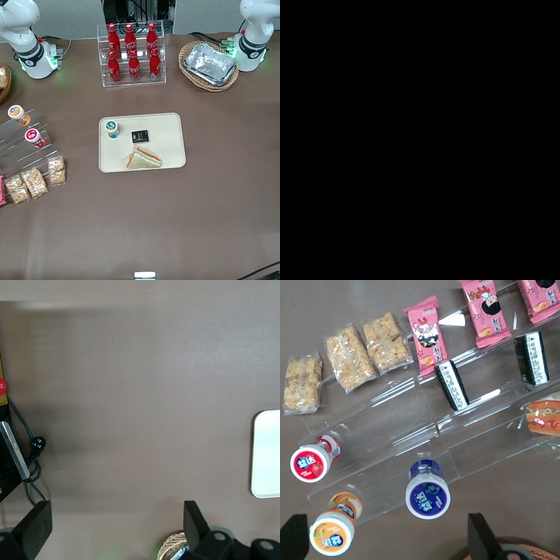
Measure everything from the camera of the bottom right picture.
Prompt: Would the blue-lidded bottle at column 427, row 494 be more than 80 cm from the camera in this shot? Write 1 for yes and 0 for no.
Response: 0

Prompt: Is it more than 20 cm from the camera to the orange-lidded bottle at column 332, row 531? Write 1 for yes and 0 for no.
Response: 1

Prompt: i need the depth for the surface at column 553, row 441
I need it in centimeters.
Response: 38

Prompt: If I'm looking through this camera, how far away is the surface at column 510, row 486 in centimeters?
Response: 58

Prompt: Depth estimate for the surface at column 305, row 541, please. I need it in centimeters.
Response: 13

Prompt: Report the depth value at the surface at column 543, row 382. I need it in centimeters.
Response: 40

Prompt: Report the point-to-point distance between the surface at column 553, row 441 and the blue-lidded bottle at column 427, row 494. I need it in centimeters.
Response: 19

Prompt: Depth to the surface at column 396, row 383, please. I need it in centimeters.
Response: 54

